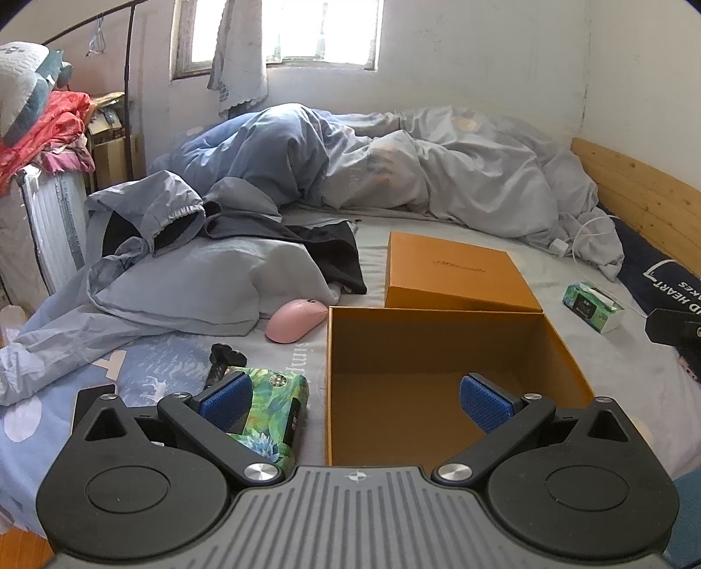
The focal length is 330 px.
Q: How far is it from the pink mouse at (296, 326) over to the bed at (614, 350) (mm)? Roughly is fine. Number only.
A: 587
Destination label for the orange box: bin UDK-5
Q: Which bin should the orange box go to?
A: The orange box should go to bin UDK-5.
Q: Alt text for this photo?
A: A two-fingered gripper reaches over a cluttered bed with an open orange box, a pink mouse and rumpled bedding.
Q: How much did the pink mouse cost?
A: Can't tell from the photo
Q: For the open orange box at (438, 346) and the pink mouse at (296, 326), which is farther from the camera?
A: pink mouse
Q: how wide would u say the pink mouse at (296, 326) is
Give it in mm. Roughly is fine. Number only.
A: 54
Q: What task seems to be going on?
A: Possibly packing or unpacking a box
